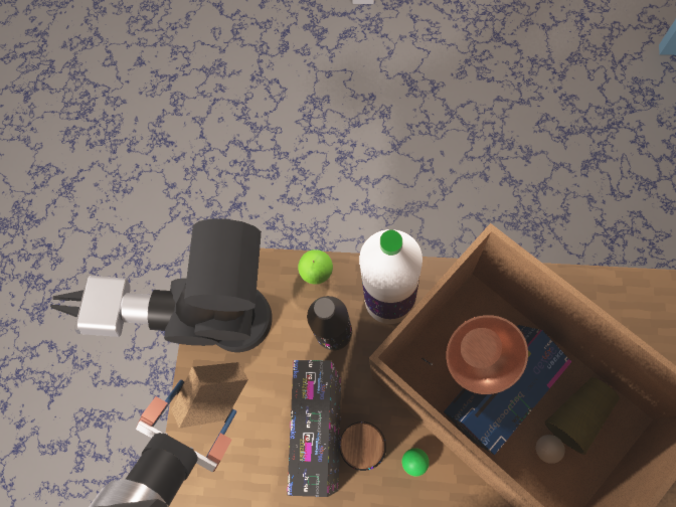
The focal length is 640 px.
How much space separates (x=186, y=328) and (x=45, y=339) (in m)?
1.308

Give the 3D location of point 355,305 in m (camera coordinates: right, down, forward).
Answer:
(0.031, 0.091, 1.123)

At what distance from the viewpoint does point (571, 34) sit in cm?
231.2

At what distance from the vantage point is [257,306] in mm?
1099

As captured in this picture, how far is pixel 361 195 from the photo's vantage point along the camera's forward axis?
2178mm

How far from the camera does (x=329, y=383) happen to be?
88.3cm

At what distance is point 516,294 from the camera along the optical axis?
3.410ft

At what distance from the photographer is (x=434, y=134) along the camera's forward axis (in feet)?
7.314

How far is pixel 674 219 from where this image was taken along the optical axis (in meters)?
2.073

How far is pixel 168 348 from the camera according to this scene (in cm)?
206.0

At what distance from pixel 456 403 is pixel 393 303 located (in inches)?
7.73

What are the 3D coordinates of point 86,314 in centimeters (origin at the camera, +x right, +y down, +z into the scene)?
(-40.9, 9.9, 103.1)

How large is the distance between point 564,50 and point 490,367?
168.4 centimetres

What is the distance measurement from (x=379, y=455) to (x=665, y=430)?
0.419 metres

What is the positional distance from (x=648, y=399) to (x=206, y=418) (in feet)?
2.151

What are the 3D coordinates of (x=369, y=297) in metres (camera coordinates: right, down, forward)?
(0.049, 0.067, 0.988)

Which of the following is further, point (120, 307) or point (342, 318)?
point (120, 307)

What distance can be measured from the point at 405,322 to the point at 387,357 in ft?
0.347

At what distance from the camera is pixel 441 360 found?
1080 millimetres
